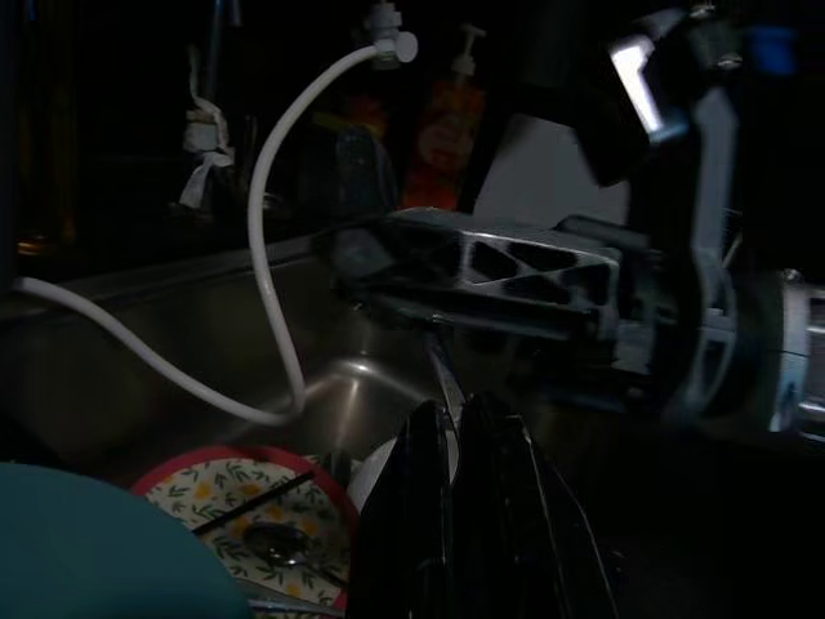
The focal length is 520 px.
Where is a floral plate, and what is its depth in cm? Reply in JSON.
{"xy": [196, 486], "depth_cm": 47.5}
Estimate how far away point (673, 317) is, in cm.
15.7
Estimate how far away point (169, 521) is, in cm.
19.8
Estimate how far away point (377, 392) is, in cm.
70.3
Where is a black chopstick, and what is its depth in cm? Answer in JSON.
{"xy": [299, 480], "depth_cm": 51.4}
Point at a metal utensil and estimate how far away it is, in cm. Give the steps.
Location: (281, 544)
Edges: (293, 567), (304, 534)
Apparent span = √((304 − 293)² + (567 − 534)²) = 35 px
True span ≈ 3.0 cm
Distance = focal length × true span / apparent span = 520 × 3.0 / 35 = 44.6 cm
